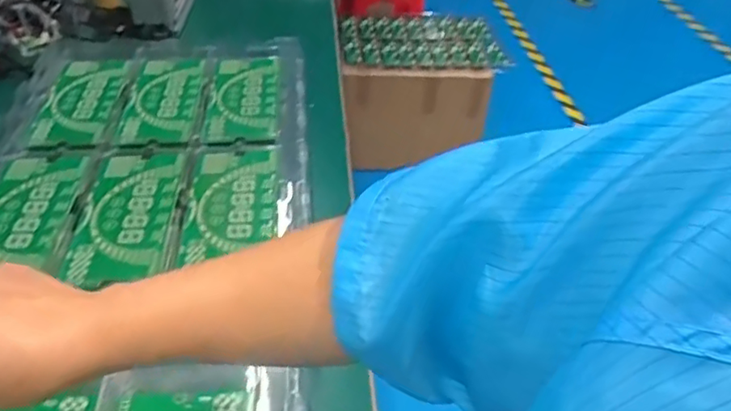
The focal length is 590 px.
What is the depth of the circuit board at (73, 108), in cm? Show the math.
Opposite edges: (27, 145), (130, 61)
Physical size ~ 21.2 cm
Size in pixels = sqrt((130 - 27)**2 + (145 - 61)**2) = 133 px
Depth = focal length * physical size / size in pixels = 590 * 21.2 / 133 = 94.0 cm
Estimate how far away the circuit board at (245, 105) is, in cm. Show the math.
Opposite edges: (246, 58), (247, 141)
Physical size ~ 13.7 cm
Size in pixels = sqrt((247 - 246)**2 + (141 - 58)**2) = 83 px
Depth = focal length * physical size / size in pixels = 590 * 13.7 / 83 = 97.4 cm
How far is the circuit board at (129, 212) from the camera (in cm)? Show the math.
Opposite edges: (131, 154), (104, 286)
Physical size ~ 17.1 cm
Size in pixels = sqrt((131 - 104)**2 + (286 - 154)**2) = 135 px
Depth = focal length * physical size / size in pixels = 590 * 17.1 / 135 = 74.7 cm
